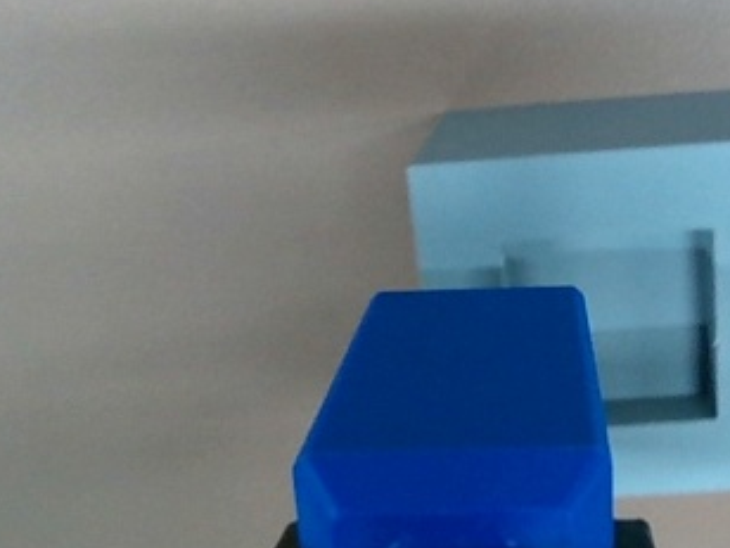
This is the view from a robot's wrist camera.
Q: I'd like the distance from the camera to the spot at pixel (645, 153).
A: I'd estimate 0.198 meters.
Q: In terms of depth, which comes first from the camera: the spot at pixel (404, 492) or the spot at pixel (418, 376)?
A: It's the spot at pixel (404, 492).
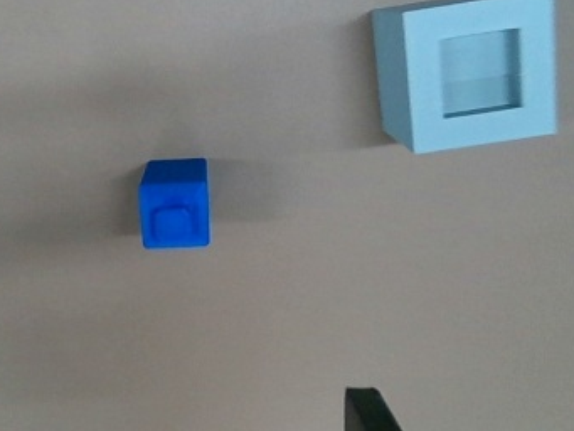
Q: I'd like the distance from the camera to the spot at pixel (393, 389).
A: I'd estimate 0.566 meters.
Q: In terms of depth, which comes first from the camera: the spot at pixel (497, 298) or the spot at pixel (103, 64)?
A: It's the spot at pixel (103, 64).
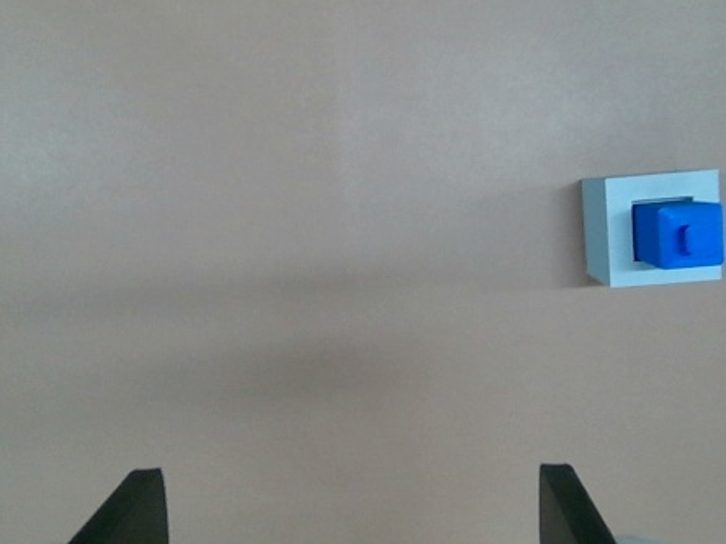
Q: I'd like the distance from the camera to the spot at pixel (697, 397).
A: I'd estimate 0.594 meters.
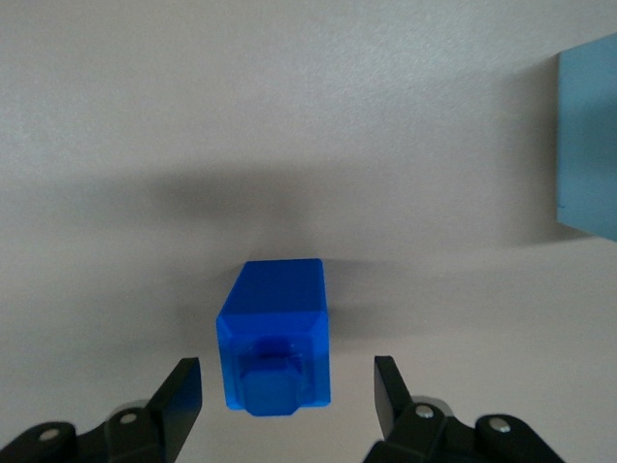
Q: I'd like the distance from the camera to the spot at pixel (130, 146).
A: I'd estimate 0.198 meters.
